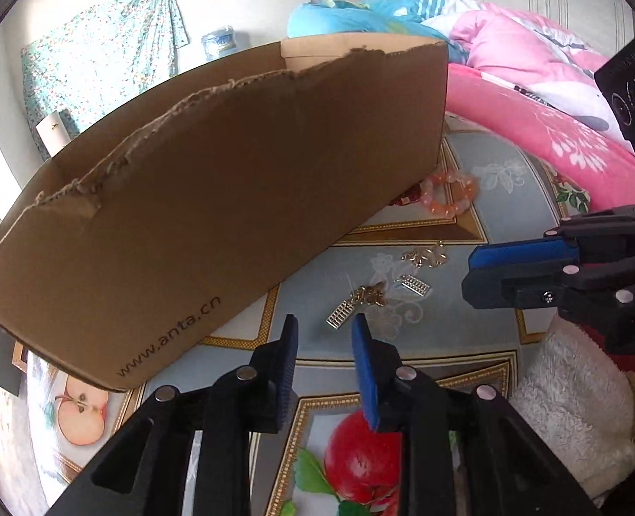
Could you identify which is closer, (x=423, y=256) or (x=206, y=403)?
(x=206, y=403)

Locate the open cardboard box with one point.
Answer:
(234,185)

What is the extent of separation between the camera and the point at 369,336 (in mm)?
99

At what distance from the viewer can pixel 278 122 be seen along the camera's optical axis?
9.2 cm

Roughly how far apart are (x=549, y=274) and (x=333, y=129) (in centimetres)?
11.6

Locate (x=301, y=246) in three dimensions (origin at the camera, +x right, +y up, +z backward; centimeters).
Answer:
(-0.9, 0.6, -14.8)

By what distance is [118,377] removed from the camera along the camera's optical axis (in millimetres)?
104

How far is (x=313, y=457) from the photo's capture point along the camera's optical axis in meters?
0.09

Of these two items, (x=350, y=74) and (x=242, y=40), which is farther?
(x=242, y=40)

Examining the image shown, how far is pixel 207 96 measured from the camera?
0.07 meters

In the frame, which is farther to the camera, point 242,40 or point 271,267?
point 242,40

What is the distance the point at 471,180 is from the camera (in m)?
0.19

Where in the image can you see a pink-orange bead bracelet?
[450,196]

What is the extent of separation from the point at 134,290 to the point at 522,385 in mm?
188

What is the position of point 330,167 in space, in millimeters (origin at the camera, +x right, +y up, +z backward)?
(7, 45, -126)

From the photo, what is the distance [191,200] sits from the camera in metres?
0.09

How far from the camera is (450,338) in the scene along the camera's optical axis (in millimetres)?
119

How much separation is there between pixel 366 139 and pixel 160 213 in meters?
0.11

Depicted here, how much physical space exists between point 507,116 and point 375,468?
37.4 cm

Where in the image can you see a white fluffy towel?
(571, 401)
